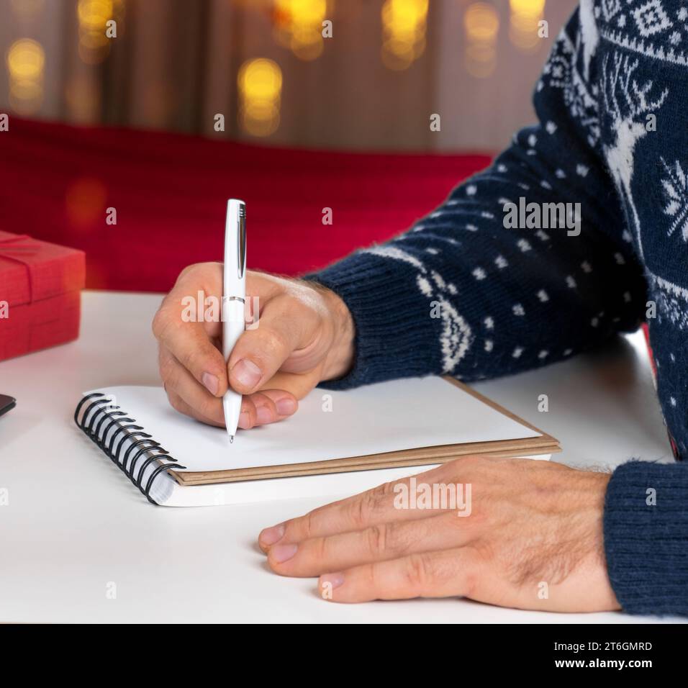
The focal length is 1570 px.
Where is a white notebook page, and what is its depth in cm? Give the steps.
Position in the image: (322, 426)
Endpoints: (120, 407), (532, 430)
Size in pixels = √((532 - 120)² + (430 - 407)²) = 413 px
Actual size ≈ 23.0 cm
Depth = focal length · actual size / size in pixels = 1570 · 23.0 / 413 = 87.4 cm
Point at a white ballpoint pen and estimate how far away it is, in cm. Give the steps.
Position in the image: (234, 299)
Endpoints: (230, 442), (234, 198)
Size in pixels = √((234 - 230)² + (442 - 198)²) = 244 px
Actual size ≈ 13.1 cm
Depth = focal length · actual size / size in pixels = 1570 · 13.1 / 244 = 84.3 cm
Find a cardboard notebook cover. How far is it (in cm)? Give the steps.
Position in the image: (388, 458)
Endpoints: (175, 480), (554, 438)
Size in pixels = √((554 - 175)² + (480 - 438)²) = 381 px
Actual size ≈ 20.3 cm
Depth = focal length · actual size / size in pixels = 1570 · 20.3 / 381 = 83.7 cm
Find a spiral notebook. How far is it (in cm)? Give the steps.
Position in the image: (303, 441)
Endpoints: (101, 448), (553, 437)
Size in pixels = √((553 - 101)² + (448 - 437)²) = 452 px
Actual size ≈ 24.6 cm
Depth = focal length · actual size / size in pixels = 1570 · 24.6 / 452 = 85.4 cm
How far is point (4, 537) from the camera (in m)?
0.76
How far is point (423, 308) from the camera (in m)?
1.00
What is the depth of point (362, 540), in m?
0.74
